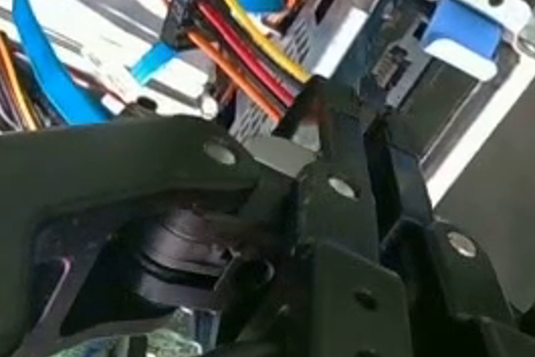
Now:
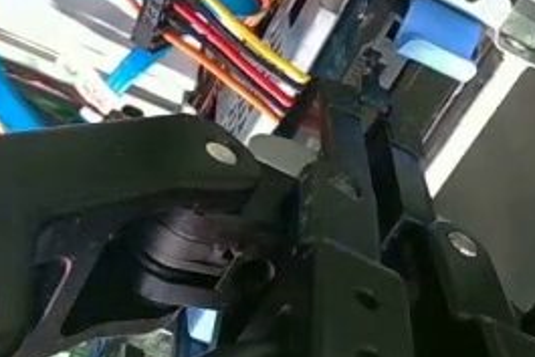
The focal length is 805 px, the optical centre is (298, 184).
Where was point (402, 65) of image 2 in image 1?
[426, 63]
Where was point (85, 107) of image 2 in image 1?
[108, 96]
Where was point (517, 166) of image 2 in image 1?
[519, 166]
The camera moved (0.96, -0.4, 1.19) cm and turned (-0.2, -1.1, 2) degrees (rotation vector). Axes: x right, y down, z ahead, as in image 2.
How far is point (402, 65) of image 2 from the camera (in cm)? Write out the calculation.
Match in image 1: (426, 63)
Lens distortion: small
Corrected for the turn = (426, 63) rotated by (0.2, 1.1, -2) degrees = (438, 55)
Shift in x = 438 − 402 = 36 px
Pixels from centre = 438 − 298 = 140 px
Depth = (focal length × move right − pixels from centre × move ahead) ÷ shift = (805 × 0.96 − 140 × 1.19) ÷ 36 = (772.8 − 166.6) ÷ 36 = 606.2 ÷ 36 = 16.8 cm
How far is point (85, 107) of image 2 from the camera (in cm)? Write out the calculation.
Match in image 1: (108, 96)
Lens distortion: small
Corrected for the turn = (108, 96) rotated by (0.2, 1.1, -2) degrees = (121, 100)
Shift in x = 121 − 85 = 36 px
Pixels from centre = 121 − 298 = -177 px
Depth = (focal length × move right − pixels from centre × move ahead) ÷ shift = (805 × 0.96 − (-177) × 1.19) ÷ 36 = (772.8 − (-210.63)) ÷ 36 = 983.43 ÷ 36 = 27.3 cm
